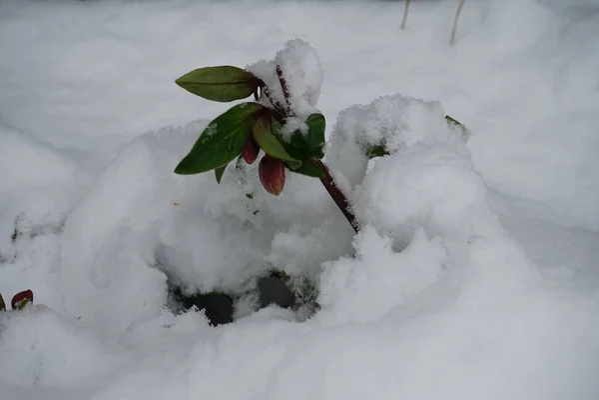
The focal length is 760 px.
From this vantage point, how far off is the red flower bud seen at (272, 174)?
(a) 49.6 cm
(b) 26.5 cm
(c) 14.1 cm
a
How far is pixel (142, 162) to the red flower bud seen at (272, 174)?
(a) 16.4 cm
(b) 10.9 cm
(c) 24.6 cm
(d) 37.0 cm
a
i need the depth for the green leaf seen at (221, 140)
(a) 188.2 cm
(b) 377.7 cm
(c) 46.8 cm
(d) 93.8 cm
c
Quick one: how much further out is pixel (142, 162) than pixel (393, 231)?
(a) 27.3 cm
(b) 9.5 cm
(c) 5.6 cm
(d) 16.1 cm
b
How far is pixel (565, 328) from me, looking through this camera?
(a) 47.4 cm
(b) 98.3 cm
(c) 203.9 cm
a
What depth does the camera see pixel (112, 307) at?
(a) 21.8 cm
(b) 93.1 cm
(c) 35.4 cm
(d) 57.4 cm
d
